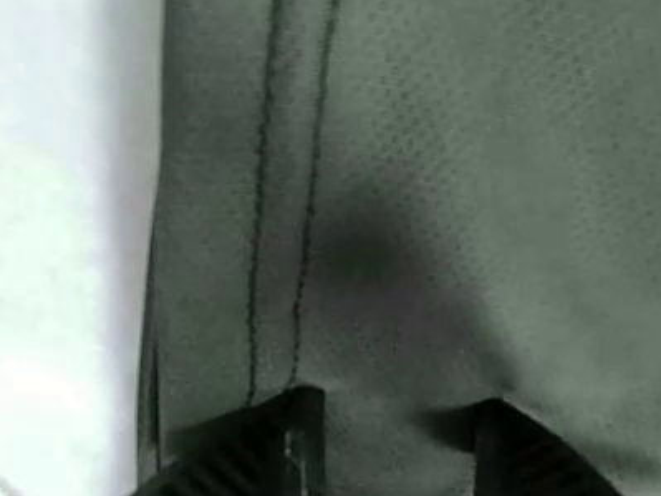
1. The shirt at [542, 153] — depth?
Approximately 10.7 cm.
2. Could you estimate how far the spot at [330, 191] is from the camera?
Approximately 10.7 cm.
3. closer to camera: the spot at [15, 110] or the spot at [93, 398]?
The spot at [15, 110].
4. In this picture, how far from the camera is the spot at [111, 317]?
Approximately 12.5 cm.
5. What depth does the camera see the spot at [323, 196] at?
Approximately 10.8 cm.
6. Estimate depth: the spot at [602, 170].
Approximately 10.8 cm.
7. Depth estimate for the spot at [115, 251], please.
Approximately 11.8 cm.
